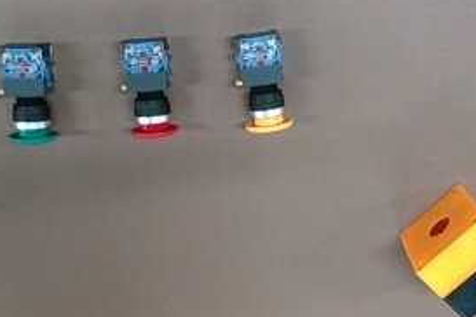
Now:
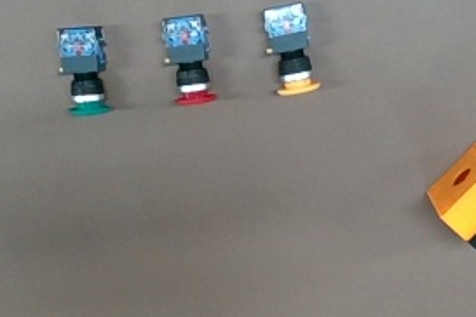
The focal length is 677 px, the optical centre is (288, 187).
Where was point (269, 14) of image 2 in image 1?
[241, 44]
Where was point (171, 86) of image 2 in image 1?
[128, 113]
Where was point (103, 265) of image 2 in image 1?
[45, 300]
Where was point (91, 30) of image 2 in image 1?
[37, 49]
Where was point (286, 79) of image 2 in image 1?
[257, 115]
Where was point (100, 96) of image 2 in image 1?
[46, 123]
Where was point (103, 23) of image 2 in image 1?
[52, 40]
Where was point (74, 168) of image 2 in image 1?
[14, 196]
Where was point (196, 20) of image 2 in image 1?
[158, 45]
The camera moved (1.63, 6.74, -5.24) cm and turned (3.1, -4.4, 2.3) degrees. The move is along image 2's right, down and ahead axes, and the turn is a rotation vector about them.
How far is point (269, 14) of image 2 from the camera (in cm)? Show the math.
Match in image 1: (241, 44)
Lens distortion: small
With the camera's turn undone = (241, 44) rotated by (-3.1, 4.4, -2.3) degrees = (288, 83)
Shift in y = 83 - 14 = 69 px
Pixels from centre = 83 - 187 = -104 px
Depth = (focal length · move down - pixels from centre · move ahead) / shift = (677 · 6.74 - (-104) · (-5.24)) / 69 = (4562.98 - 544.96) / 69 = 4018.02 / 69 = 58.2 cm
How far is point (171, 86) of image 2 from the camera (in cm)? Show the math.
Match in image 1: (128, 113)
Lens distortion: small
With the camera's turn undone = (128, 113) rotated by (-3.1, 4.4, -2.3) degrees = (181, 156)
Shift in y = 156 - 86 = 70 px
Pixels from centre = 156 - 187 = -31 px
Depth = (focal length · move down - pixels from centre · move ahead) / shift = (677 · 6.74 - (-31) · (-5.24)) / 70 = (4562.98 - 162.44) / 70 = 4400.54 / 70 = 62.9 cm
